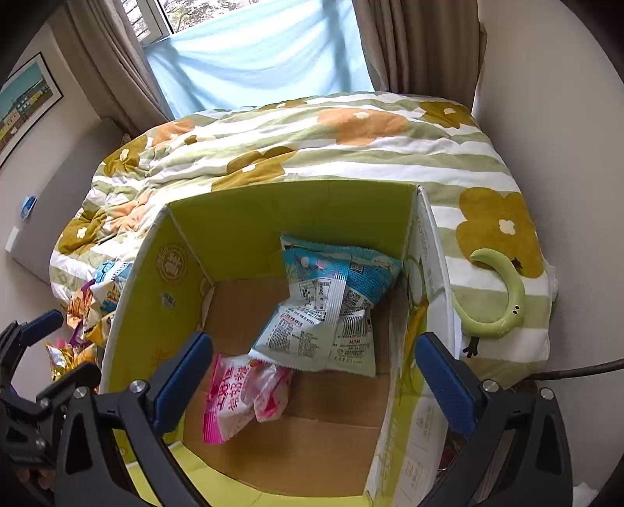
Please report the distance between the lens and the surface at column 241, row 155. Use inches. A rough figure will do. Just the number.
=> 27
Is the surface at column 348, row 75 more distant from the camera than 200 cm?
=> No
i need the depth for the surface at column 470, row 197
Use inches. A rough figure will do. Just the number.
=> 18
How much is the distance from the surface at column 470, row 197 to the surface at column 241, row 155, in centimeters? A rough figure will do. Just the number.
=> 68
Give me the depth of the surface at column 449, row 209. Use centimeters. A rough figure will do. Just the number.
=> 47
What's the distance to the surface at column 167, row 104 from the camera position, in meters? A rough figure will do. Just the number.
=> 1.00
